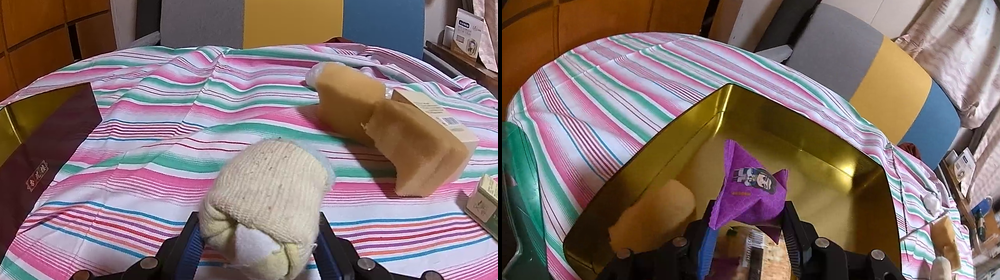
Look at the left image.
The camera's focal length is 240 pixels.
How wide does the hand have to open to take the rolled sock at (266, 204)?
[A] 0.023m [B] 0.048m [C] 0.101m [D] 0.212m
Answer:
[B]
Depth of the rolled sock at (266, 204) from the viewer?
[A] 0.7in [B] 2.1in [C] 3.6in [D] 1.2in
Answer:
[C]
